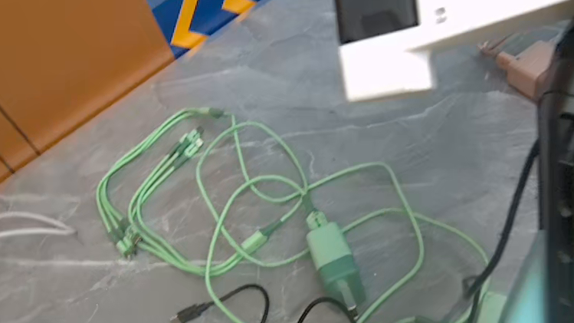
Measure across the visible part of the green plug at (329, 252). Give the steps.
True size ≈ 7.9 cm
Edges: (312, 212), (355, 311)
Size in pixels = √((355 − 312)² + (311 − 212)²) = 108 px
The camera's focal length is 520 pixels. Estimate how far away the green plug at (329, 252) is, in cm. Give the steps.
Depth = focal length × true size / size in pixels = 520 × 7.9 / 108 = 38.0 cm
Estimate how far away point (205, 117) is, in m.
0.557
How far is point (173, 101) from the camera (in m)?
0.589
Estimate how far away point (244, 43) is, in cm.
62.3
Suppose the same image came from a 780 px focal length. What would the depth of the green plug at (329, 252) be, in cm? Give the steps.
Depth = focal length × true size / size in pixels = 780 × 7.9 / 108 = 57.1 cm
